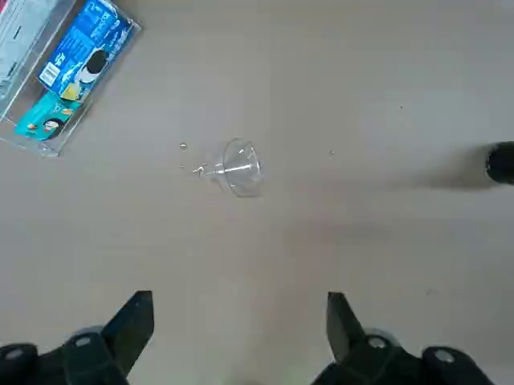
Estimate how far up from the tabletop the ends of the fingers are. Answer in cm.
about 48.9 cm
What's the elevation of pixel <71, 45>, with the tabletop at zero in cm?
about 6.9 cm
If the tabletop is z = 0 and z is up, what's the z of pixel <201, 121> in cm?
about 0.0 cm
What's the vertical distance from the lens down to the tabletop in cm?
about 63.5 cm
